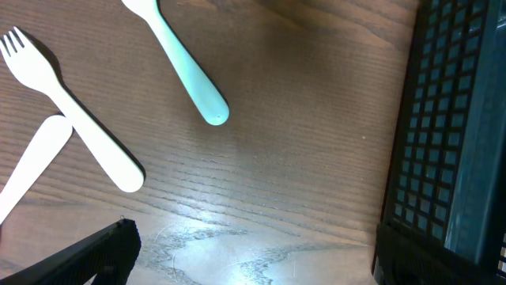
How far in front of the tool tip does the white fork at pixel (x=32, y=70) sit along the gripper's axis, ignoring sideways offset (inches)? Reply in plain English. The fingertips would draw level with the white fork at pixel (x=32, y=70) after a forward move of 5.2 in.
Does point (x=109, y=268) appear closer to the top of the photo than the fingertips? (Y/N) N.
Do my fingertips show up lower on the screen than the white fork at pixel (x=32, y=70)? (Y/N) Y.
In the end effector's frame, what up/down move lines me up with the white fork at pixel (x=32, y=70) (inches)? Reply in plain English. The TCP, moving up or down in the gripper's frame to center on the white fork at pixel (x=32, y=70), needs to go 1.4 in up.
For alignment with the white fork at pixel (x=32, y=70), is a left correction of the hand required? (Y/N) Y
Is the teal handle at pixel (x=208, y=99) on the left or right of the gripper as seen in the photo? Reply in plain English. With the gripper as reference, the teal handle at pixel (x=208, y=99) sits to the left.
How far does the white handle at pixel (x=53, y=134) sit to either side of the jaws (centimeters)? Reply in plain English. I need to move sideways to line up with the white handle at pixel (x=53, y=134), and the move is 16.4 cm left.
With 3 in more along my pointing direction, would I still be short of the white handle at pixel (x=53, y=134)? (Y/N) Y
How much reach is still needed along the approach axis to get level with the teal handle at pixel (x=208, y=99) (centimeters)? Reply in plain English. The approach depth from the fingertips to the teal handle at pixel (x=208, y=99) is about 13.8 cm.
